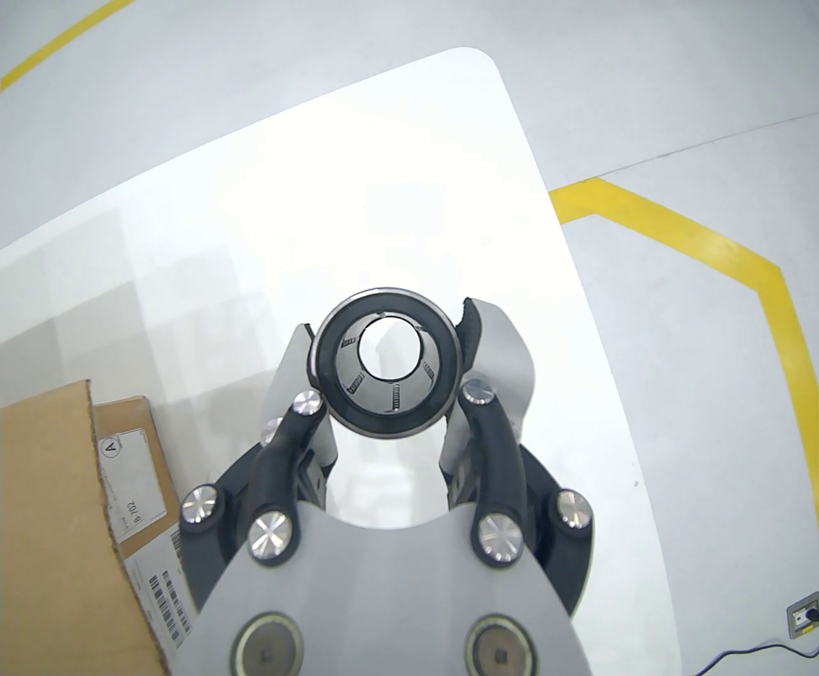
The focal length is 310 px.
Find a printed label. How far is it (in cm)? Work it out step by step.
Location: (129, 475)
Edges: (117, 434), (141, 529)
Apparent size = √((141 - 117)² + (529 - 434)²) = 98 px
True size ≈ 7.4 cm
Depth = focal length × true size / apparent size = 310 × 7.4 / 98 = 23.4 cm
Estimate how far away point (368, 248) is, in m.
0.252
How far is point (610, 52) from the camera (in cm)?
83.5
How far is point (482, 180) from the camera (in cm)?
24.3
